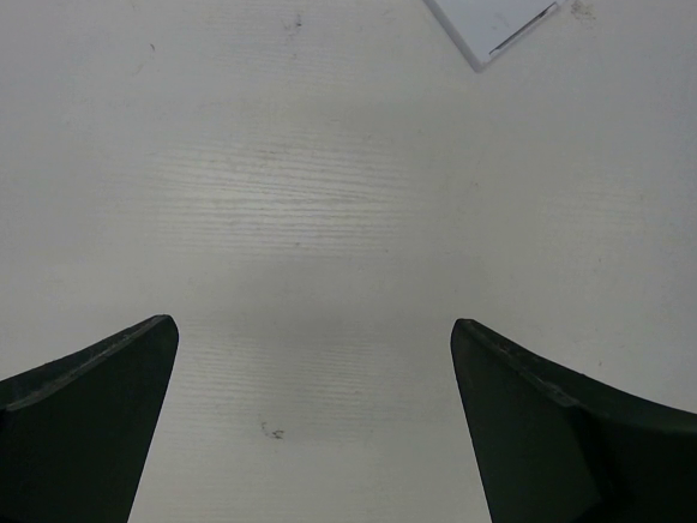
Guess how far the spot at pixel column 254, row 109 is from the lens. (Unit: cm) 30.5
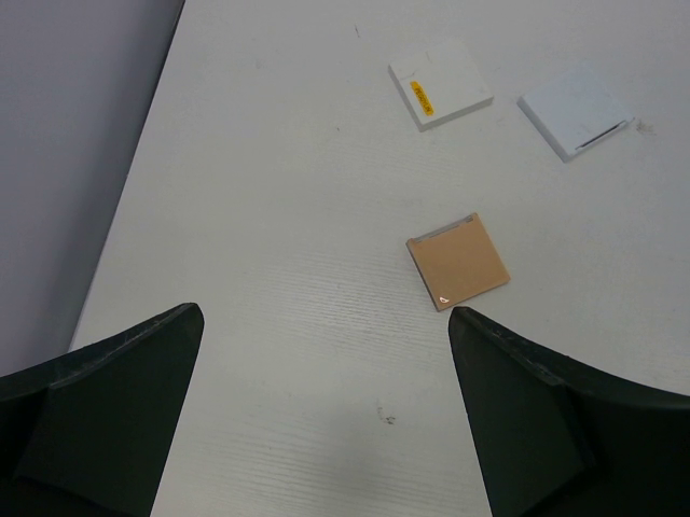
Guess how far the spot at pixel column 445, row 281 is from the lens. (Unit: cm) 35.6
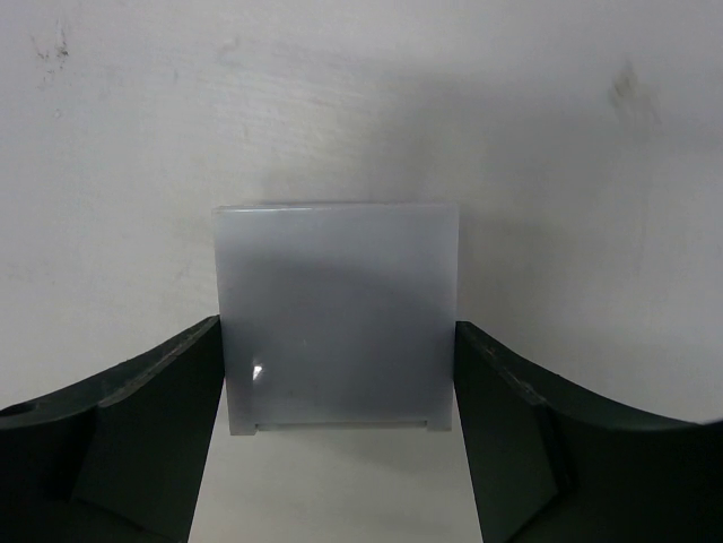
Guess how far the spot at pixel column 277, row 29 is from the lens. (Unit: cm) 14.9
